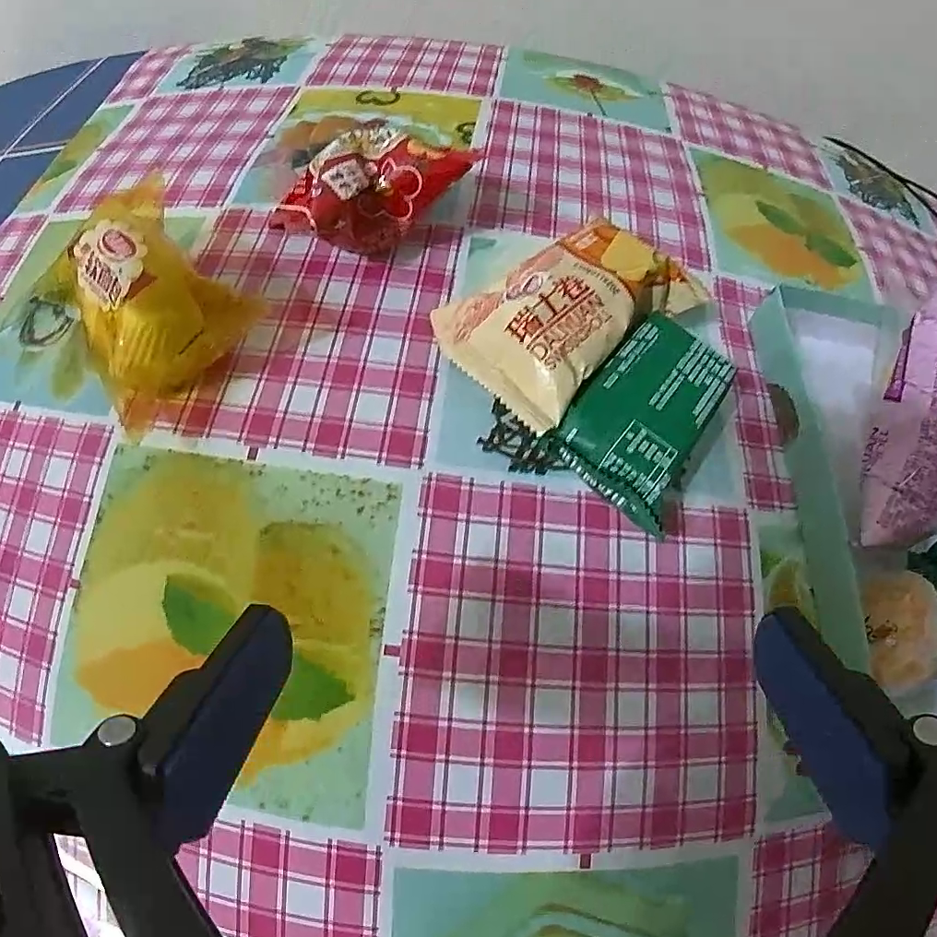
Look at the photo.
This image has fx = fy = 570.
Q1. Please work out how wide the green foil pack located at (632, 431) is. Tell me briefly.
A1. Approximately 42 mm.

